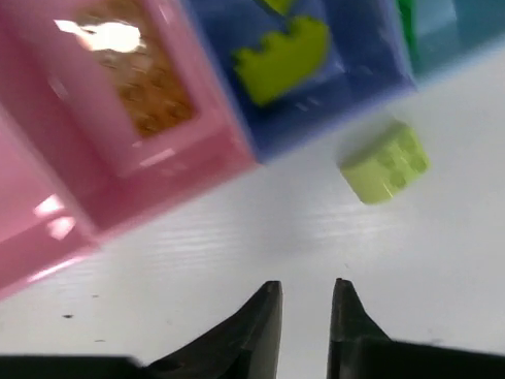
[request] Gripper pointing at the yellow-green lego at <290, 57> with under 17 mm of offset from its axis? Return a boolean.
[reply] false
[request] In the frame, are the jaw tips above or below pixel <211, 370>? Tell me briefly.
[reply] The jaw tips appear above pixel <211, 370> in the frame.
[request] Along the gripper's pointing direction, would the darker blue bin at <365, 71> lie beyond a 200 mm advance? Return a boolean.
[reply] false
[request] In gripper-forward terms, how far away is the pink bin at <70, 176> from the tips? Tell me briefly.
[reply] Approx. 46 mm.
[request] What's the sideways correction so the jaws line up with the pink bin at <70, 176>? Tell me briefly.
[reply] Just about 93 mm to the left.
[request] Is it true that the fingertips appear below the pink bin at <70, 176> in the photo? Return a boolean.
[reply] True.
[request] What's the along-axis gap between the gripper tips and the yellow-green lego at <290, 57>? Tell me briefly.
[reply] Still 108 mm.
